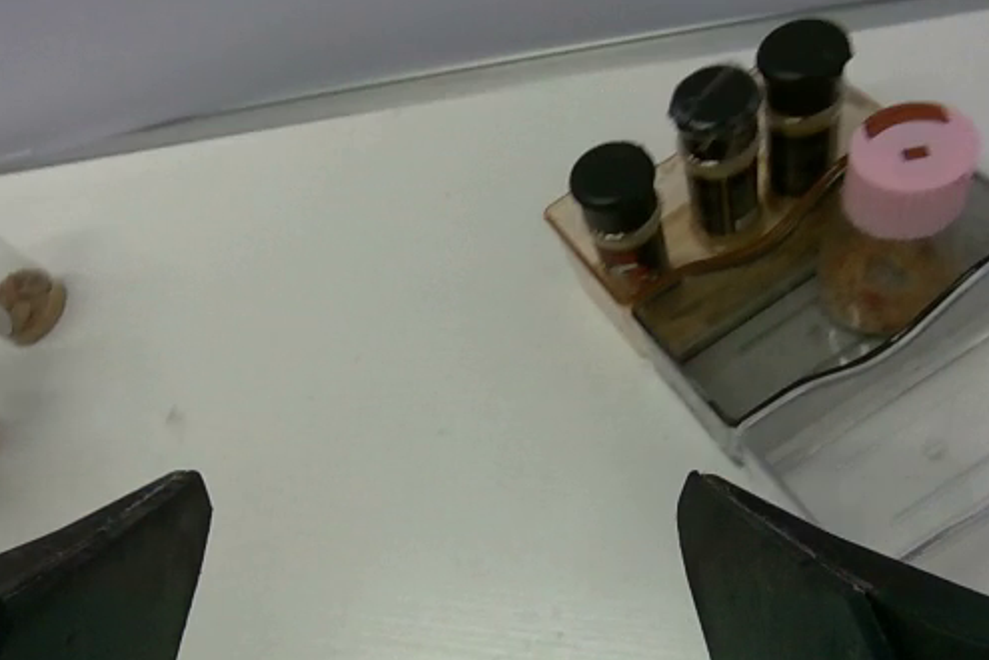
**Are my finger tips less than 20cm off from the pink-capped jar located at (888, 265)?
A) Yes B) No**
B)

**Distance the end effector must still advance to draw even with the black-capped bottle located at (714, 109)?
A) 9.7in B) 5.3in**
A)

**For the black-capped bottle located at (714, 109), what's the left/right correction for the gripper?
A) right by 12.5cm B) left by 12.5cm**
A)

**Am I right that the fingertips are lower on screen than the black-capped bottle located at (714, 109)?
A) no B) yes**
B)

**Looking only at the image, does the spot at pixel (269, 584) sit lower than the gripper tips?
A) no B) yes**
B)

